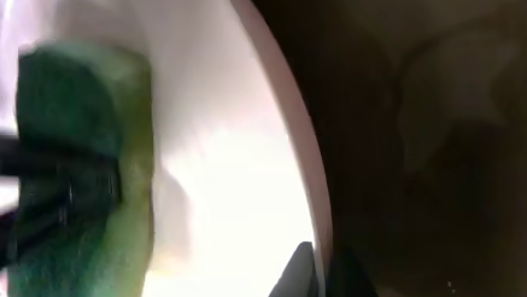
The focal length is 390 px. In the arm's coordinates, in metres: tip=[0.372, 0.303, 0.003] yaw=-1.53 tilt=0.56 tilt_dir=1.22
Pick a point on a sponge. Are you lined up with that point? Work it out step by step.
Sponge: pixel (76, 281)
Where the gripper would land: (342, 243)
Gap right in the picture ≈ -0.077 m
Gap up in the picture ≈ -0.021 m
Picture right, in the arm's axes = (cos(yaw), sin(yaw)) = (cos(-1.53), sin(-1.53)) = (0.041, -0.999)
Picture up, in the arm's axes = (-sin(yaw), cos(yaw)) = (0.999, 0.041)
Move = gap right × picture right + gap up × picture up = -0.077 × (0.041, -0.999) + (-0.021) × (0.999, 0.041) = (-0.024, 0.076) m
New position = tip + move = (0.372, 0.303) + (-0.024, 0.076) = (0.348, 0.379) m
Length of the move = √((-0.024)² + 0.076²) = 0.080 m
Lined up (within 0.02 m)? 0.080 ≥ 0.02, so no
